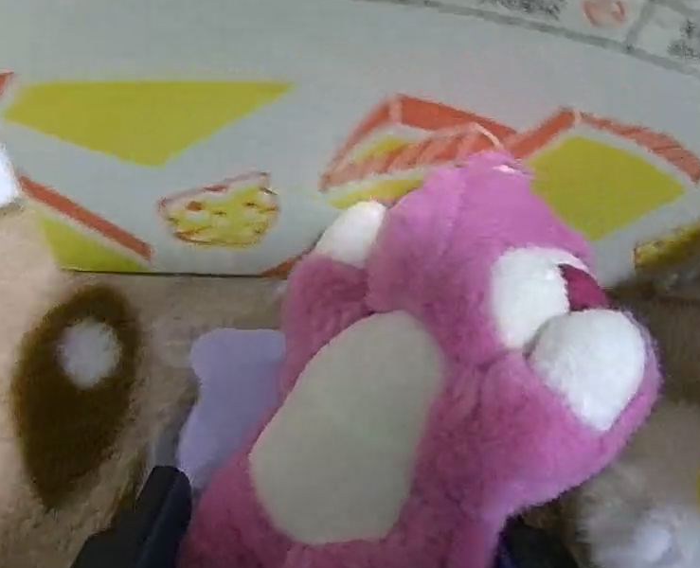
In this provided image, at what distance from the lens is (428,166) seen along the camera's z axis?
0.124 metres

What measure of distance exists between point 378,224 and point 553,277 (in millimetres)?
40

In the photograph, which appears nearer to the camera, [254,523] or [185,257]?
[254,523]

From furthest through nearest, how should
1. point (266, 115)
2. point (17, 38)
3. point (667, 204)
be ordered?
point (667, 204), point (266, 115), point (17, 38)

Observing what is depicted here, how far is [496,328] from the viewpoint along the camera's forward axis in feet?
0.296

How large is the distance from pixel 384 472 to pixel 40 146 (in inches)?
3.68

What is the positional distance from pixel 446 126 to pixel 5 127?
90 mm

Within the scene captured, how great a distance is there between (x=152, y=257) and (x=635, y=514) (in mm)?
134

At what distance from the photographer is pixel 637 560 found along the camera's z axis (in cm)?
11.0

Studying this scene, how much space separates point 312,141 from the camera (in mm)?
116

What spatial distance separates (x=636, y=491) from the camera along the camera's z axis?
0.116 metres

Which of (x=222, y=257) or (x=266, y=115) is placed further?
(x=222, y=257)

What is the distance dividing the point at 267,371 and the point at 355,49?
76 mm

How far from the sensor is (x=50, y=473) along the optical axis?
12.7 cm

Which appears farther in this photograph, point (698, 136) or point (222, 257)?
point (222, 257)

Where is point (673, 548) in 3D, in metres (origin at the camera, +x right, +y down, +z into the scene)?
(0.072, 0.056, 0.104)

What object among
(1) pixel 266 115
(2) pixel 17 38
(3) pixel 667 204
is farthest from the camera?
(3) pixel 667 204

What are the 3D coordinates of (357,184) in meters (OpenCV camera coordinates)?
(0.002, -0.022, 0.129)

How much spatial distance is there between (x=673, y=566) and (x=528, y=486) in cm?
6.0

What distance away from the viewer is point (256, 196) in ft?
0.426

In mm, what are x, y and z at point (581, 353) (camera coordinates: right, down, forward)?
(34, 10, 81)

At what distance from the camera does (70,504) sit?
0.125m

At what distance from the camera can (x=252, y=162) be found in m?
0.120
